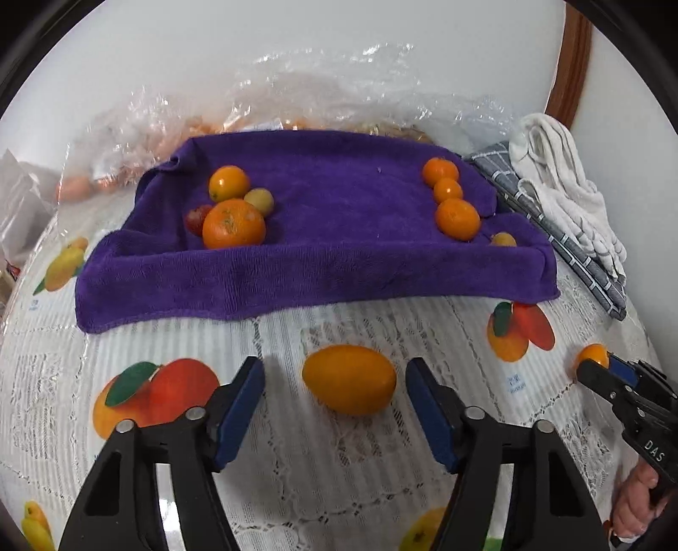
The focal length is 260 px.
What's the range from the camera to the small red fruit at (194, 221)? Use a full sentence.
The small red fruit at (194, 221) appears at a camera distance of 15.7 centimetres.
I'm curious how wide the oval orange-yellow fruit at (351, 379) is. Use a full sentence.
To grasp the oval orange-yellow fruit at (351, 379), the gripper must open about 4.0 centimetres.
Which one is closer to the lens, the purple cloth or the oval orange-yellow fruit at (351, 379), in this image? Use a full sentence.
Looking at the purple cloth and the oval orange-yellow fruit at (351, 379), what sits nearer the lens is the oval orange-yellow fruit.
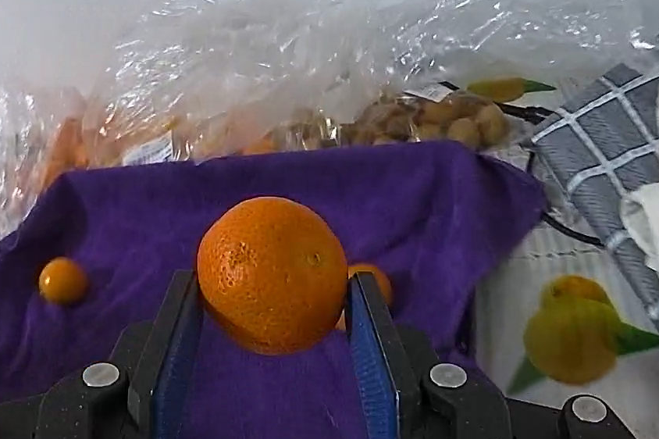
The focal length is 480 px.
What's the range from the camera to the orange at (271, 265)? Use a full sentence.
The orange at (271, 265) appears at a camera distance of 10.6 centimetres.
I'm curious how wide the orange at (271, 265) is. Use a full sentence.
To grasp the orange at (271, 265), the gripper must open about 3.4 centimetres.
